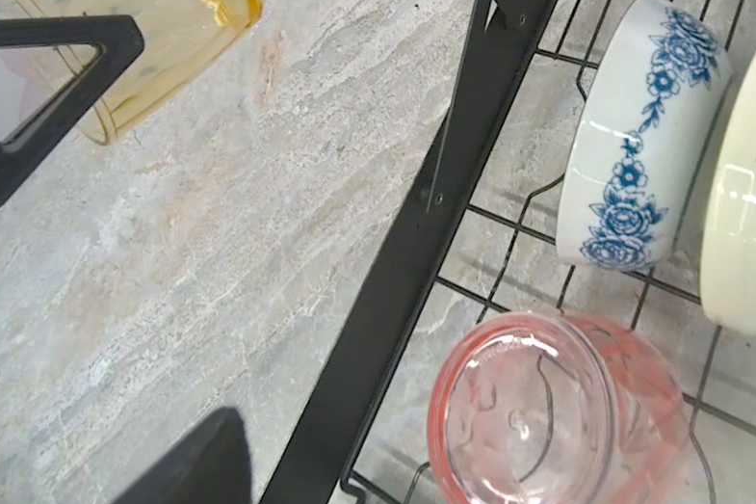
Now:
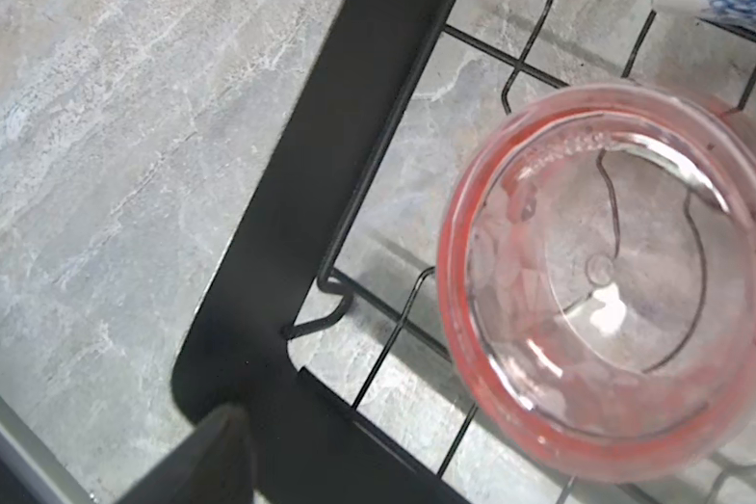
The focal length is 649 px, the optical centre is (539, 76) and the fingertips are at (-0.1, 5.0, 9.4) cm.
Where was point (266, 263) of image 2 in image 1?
[303, 468]
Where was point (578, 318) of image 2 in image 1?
[513, 460]
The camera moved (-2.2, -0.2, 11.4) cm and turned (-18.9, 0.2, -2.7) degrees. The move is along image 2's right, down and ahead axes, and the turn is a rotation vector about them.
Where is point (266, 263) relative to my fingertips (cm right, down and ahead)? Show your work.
In image 1: (303, 468)
Lens distortion: small, but non-square pixels can throw off triangulation
Depth by eye ≈ 19.6 cm
Right of the camera ≈ -8.2 cm
Down from the camera ≈ 5.3 cm
From the fingertips = (right, down, depth) − fingertips = (-8.2, 5.3, 19.6) − (-0.1, 5.0, 9.4) = (-8.1, 0.3, 10.2) cm
Between the fingers? no
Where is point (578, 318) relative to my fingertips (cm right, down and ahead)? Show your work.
In image 1: (513, 460)
Lens distortion: small, but non-square pixels can throw off triangulation
Depth by eye ≈ 11.4 cm
Right of the camera ≈ 0.7 cm
Down from the camera ≈ 4.0 cm
From the fingertips = (right, down, depth) − fingertips = (0.7, 4.0, 11.4) − (-0.1, 5.0, 9.4) = (0.8, -1.0, 2.0) cm
Between the fingers? no
